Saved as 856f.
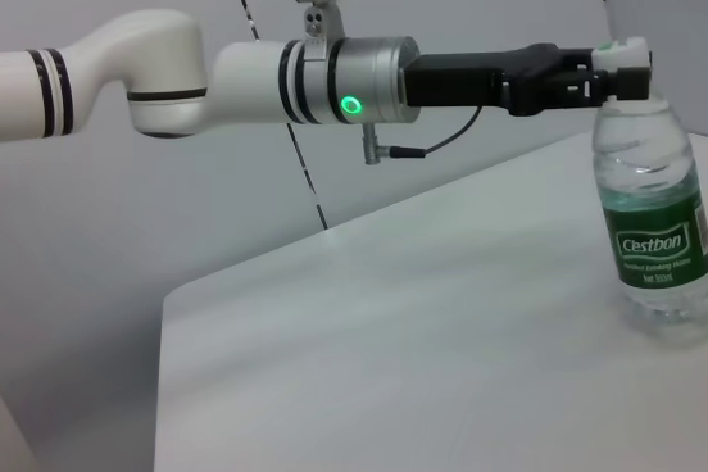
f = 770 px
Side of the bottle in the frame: right.
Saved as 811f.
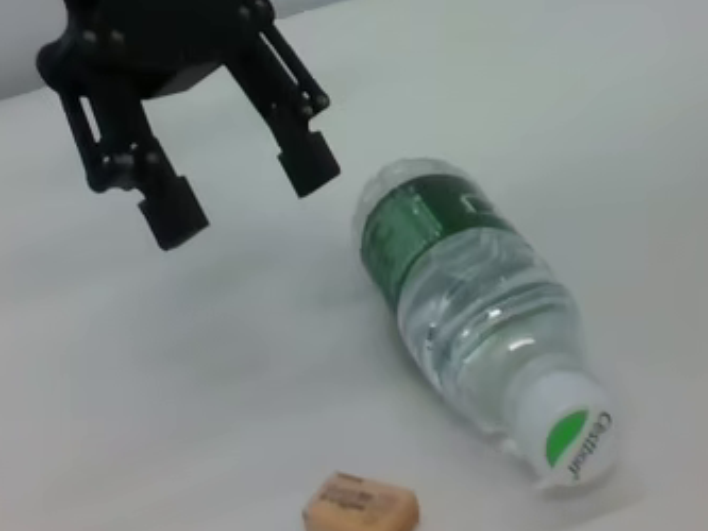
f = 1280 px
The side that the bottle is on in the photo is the right.
